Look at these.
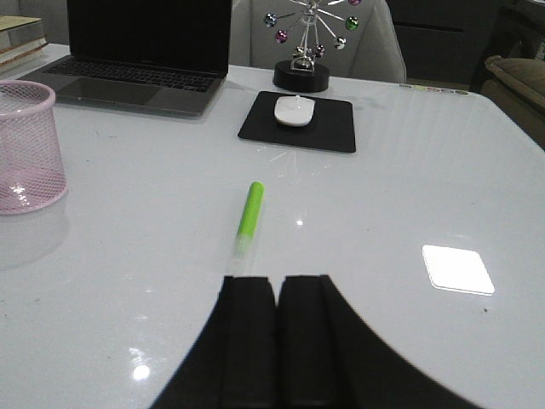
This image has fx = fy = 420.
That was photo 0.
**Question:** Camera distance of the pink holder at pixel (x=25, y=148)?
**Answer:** Approximately 368 millimetres.

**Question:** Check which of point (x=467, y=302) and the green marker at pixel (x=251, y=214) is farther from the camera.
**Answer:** My answer is the green marker at pixel (x=251, y=214).

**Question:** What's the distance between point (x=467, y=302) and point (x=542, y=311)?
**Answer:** roughly 62 millimetres

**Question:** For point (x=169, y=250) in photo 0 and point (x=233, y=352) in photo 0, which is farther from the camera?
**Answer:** Point (x=169, y=250) in photo 0 sits farther back.

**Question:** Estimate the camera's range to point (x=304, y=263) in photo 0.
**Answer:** 369 millimetres from the camera.

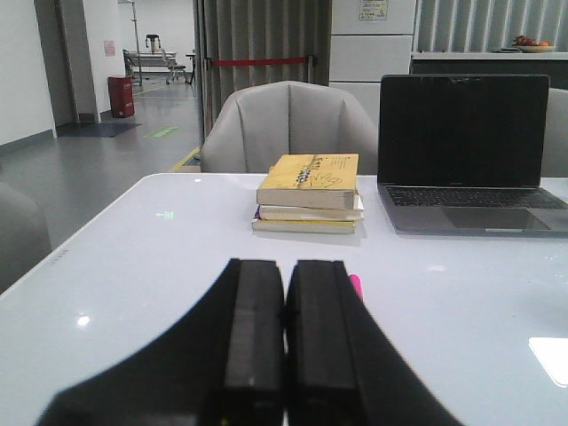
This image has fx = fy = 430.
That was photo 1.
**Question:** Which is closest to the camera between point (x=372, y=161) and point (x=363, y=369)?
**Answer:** The closer one is point (x=363, y=369).

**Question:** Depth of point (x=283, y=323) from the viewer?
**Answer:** Roughly 90 millimetres.

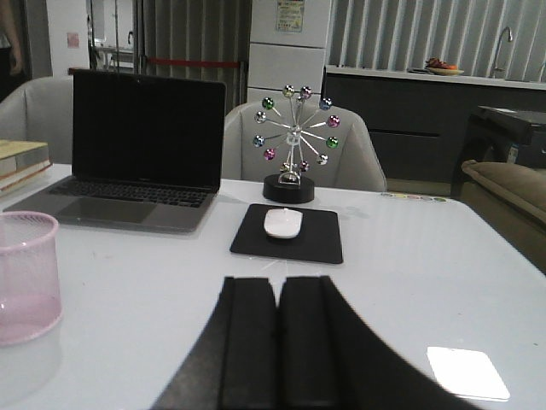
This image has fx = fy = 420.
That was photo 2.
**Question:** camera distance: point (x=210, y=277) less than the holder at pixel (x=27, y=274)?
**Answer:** No.

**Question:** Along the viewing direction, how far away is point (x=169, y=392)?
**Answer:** Looks like 71 millimetres.

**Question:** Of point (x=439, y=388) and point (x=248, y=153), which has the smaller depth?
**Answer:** Point (x=439, y=388), it seems.

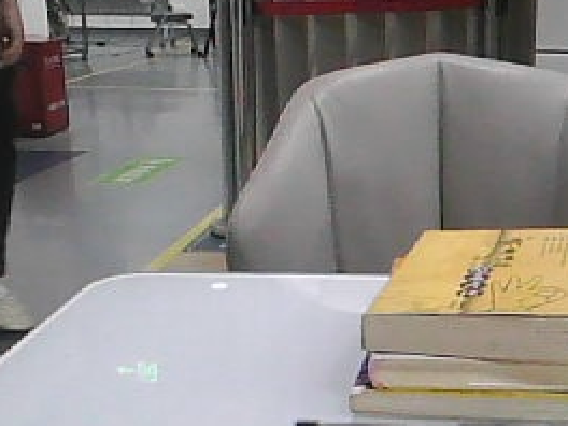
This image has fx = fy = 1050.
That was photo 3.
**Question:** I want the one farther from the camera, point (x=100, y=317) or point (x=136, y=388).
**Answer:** Looks like point (x=100, y=317).

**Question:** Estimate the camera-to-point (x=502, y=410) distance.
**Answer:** 631 millimetres.

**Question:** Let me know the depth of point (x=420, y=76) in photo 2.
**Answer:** 3243 millimetres, roughly.

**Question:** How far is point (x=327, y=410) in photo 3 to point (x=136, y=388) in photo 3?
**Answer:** That's roughly 134 millimetres.

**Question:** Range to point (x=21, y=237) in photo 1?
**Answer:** Its depth is about 729 millimetres.

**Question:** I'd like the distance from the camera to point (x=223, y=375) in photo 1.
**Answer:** Close to 71 millimetres.

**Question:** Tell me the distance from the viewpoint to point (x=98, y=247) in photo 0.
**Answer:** 364 millimetres.

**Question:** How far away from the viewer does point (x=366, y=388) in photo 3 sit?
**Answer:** Somewhere near 653 millimetres.

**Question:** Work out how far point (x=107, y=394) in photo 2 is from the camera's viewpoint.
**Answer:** Roughly 349 millimetres.

